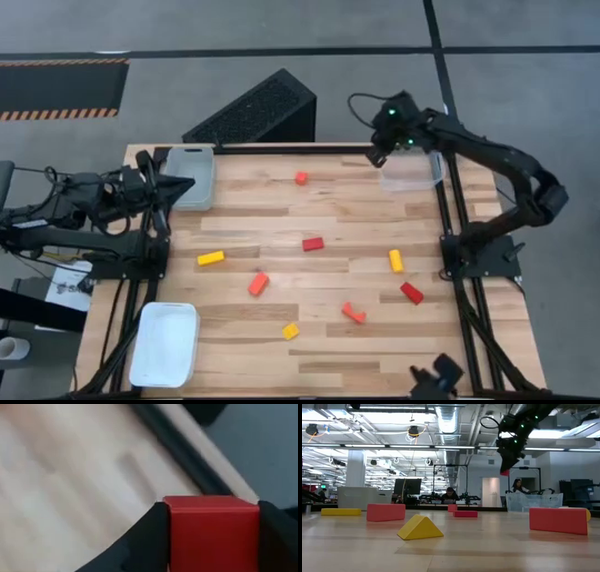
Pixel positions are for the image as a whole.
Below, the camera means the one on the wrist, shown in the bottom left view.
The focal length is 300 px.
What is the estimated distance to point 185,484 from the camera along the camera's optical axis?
29.7 cm

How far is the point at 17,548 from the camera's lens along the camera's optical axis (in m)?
0.270

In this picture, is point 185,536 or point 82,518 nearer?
point 185,536

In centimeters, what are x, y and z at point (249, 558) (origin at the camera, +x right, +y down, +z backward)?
(3.3, 2.3, -9.7)

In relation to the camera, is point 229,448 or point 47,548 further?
point 229,448

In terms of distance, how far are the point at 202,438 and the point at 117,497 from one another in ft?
0.353

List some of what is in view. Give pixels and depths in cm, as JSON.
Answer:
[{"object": "red cube", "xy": [213, 544], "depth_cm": 9.6}]

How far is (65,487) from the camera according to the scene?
28.5 centimetres

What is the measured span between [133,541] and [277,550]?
0.037 meters

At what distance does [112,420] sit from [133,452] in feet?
0.135

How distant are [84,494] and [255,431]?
3.632 feet

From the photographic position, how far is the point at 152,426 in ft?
0.969

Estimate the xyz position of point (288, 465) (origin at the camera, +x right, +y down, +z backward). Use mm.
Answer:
(593, -95, -1211)

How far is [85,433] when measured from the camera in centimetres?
29.7

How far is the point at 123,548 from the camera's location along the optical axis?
73mm

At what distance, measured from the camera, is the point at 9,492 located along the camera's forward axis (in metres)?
0.279

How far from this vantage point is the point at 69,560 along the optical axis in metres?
0.272

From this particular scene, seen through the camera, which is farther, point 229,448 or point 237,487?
point 229,448
